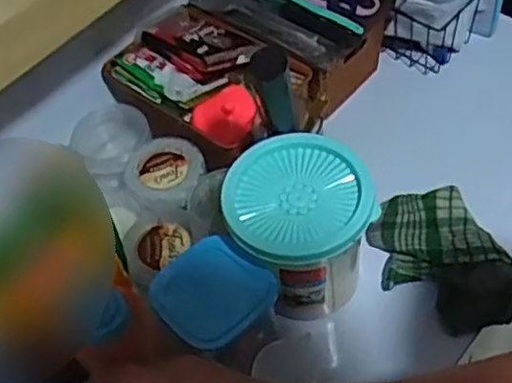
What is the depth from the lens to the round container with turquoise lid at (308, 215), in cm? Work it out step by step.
Opposite edges: (301, 133), (302, 321)
Real size parallel to the image plane ≈ 18.3 cm
Apparent size = sqrt((302 - 301)^2 + (321 - 133)^2) = 188 px
Focal length ≈ 690 px
Distance from the camera = focal length * real size / apparent size = 690 * 18.3 / 188 = 67.2 cm
